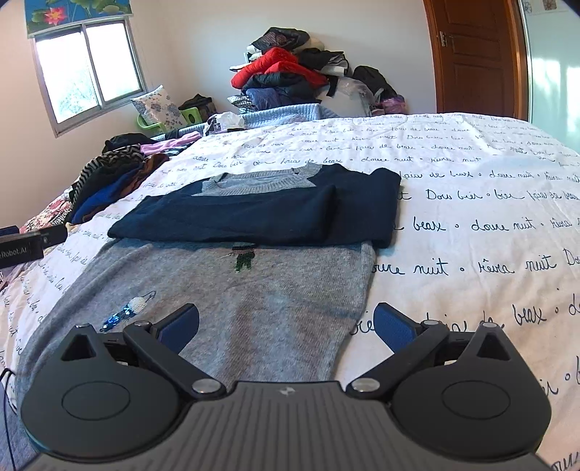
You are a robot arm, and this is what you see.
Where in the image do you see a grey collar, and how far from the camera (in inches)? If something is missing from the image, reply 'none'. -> column 261, row 181, 18 inches
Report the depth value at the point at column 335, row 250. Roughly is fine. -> 11 inches.
